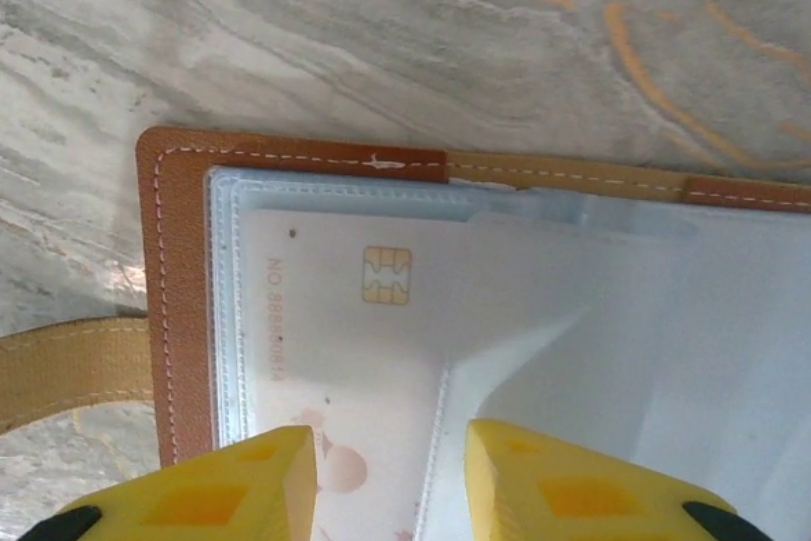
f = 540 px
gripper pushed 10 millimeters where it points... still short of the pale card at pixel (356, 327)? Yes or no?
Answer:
Yes
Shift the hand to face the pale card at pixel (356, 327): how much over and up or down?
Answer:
Left: 7 millimeters; up: 12 millimeters
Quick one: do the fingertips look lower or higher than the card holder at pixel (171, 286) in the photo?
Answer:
Lower
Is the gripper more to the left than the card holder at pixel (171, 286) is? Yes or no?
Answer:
No
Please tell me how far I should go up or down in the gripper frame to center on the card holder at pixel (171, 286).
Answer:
Up: 18 millimeters
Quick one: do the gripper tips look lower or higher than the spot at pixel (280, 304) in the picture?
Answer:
Lower
